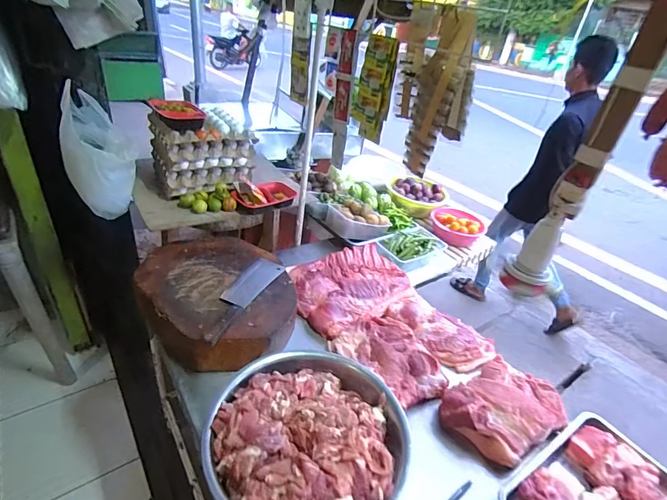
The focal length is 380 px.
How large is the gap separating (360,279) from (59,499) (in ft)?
3.918

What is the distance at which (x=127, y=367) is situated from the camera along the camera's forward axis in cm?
160.0

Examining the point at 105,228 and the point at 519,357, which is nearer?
the point at 105,228

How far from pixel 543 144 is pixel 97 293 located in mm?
2219

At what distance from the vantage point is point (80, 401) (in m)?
1.491

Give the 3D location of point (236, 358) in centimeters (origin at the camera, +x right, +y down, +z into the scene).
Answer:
(-23.2, 26.1, 91.8)

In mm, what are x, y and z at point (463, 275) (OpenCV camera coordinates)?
(905, 175, 2672)

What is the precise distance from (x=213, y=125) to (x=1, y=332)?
134.8 cm

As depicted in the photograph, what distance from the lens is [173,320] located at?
3.004ft

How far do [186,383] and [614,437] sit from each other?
0.972 m

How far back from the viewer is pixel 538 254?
673 millimetres

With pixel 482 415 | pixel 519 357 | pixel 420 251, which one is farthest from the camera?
pixel 519 357

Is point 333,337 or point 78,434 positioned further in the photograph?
point 78,434

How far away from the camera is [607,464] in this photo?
79.8 cm

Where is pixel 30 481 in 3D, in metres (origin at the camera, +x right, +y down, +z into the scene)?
(-0.995, 0.759, 1.258)

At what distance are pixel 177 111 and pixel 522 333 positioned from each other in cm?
225.3

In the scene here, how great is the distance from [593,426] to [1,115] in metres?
1.721

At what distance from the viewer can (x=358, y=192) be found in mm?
1724

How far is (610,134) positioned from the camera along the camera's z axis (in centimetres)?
55.8

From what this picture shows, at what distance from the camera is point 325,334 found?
106.6 cm

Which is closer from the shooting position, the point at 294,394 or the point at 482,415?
the point at 294,394

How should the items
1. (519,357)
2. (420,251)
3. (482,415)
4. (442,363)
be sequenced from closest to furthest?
1. (482,415)
2. (442,363)
3. (420,251)
4. (519,357)

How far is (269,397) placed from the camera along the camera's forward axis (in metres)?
0.724
